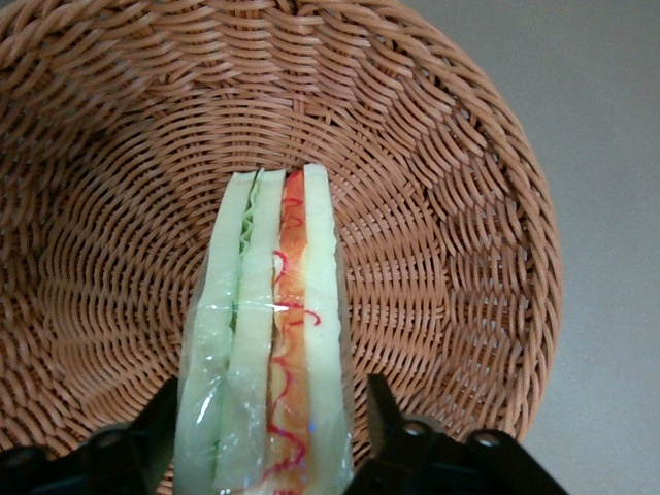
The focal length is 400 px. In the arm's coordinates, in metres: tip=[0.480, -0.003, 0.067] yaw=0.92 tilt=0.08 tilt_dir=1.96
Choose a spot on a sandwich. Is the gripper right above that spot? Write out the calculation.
Sandwich: pixel (266, 340)
Spot straight below the gripper: (303, 380)
Gap right in the picture ≈ -0.010 m
Gap up in the picture ≈ 0.029 m
Picture right, in the arm's axes = (cos(yaw), sin(yaw)) = (cos(0.92), sin(0.92)) = (0.606, 0.796)
Picture up, in the arm's axes = (-sin(yaw), cos(yaw)) = (-0.796, 0.606)
Move = gap right × picture right + gap up × picture up = -0.010 × (0.606, 0.796) + 0.029 × (-0.796, 0.606) = (-0.029, 0.010) m
Target = tip + move = (0.480, -0.003) + (-0.029, 0.010) = (0.451, 0.007) m
Length of the move = √((-0.029)² + 0.010²) = 0.031 m
Lined up (within 0.02 m)? 0.031 ≥ 0.02, so no
